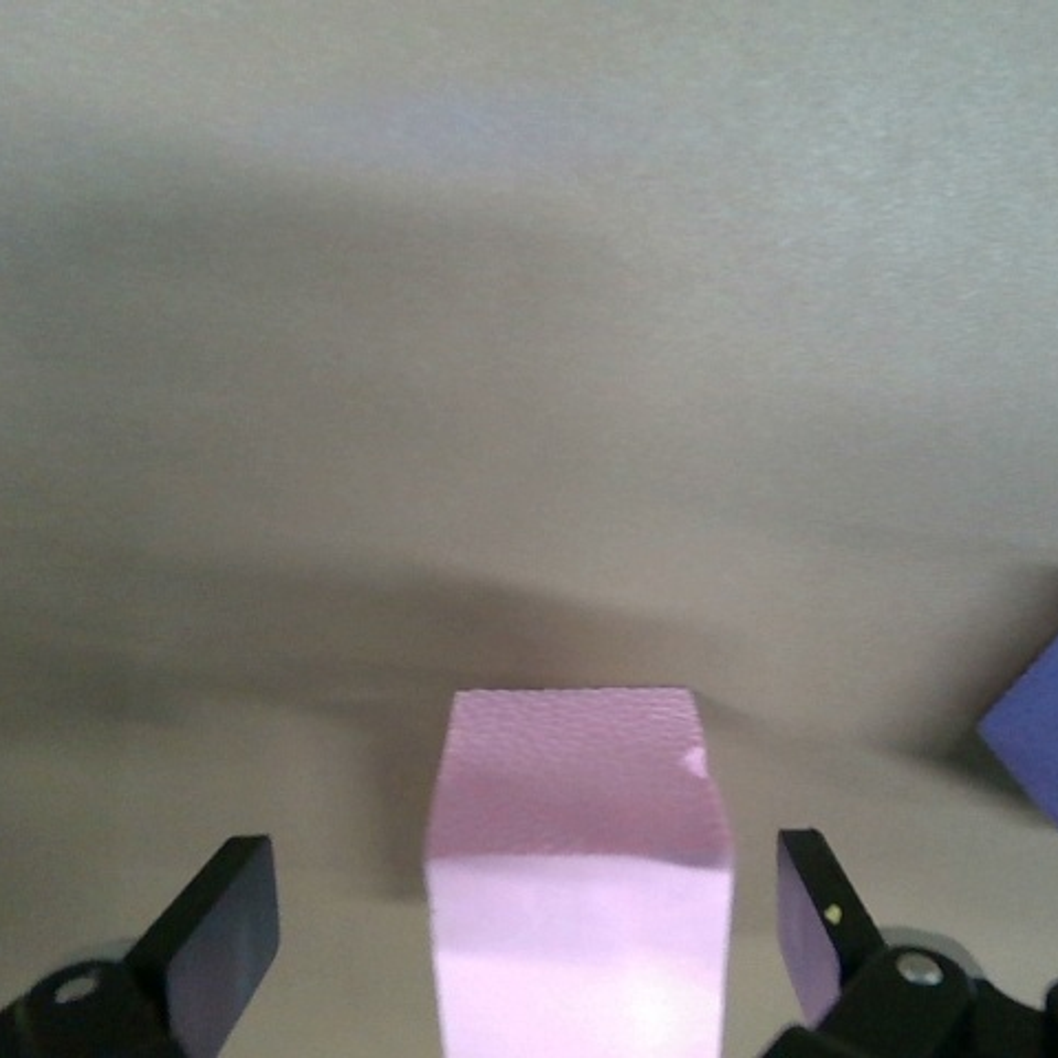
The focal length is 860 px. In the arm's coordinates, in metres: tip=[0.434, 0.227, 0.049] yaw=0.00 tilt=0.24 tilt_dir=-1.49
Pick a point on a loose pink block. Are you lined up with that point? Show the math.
Loose pink block: at (576, 884)
Going straight down, the gripper lands at: (529, 817)
Error right in the picture ≈ 0.009 m
Error up in the picture ≈ -0.008 m
Picture right, in the arm's axes = (cos(yaw), sin(yaw)) = (cos(0.00), sin(0.00)) = (1.000, 0.000)
Picture up, in the arm's axes = (-sin(yaw), cos(yaw)) = (0.000, 1.000)
Move = error right · picture right + error up · picture up = 0.009 · (1.000, 0.000) + (-0.008) · (0.000, 1.000) = (0.009, -0.008) m
Target = tip + move = (0.434, 0.227) + (0.009, -0.008) = (0.443, 0.219) m
Length of the move = √(0.009² + (-0.008)²) = 0.012 m
Lined up (within 0.02 m)? 0.012 < 0.02, so yes
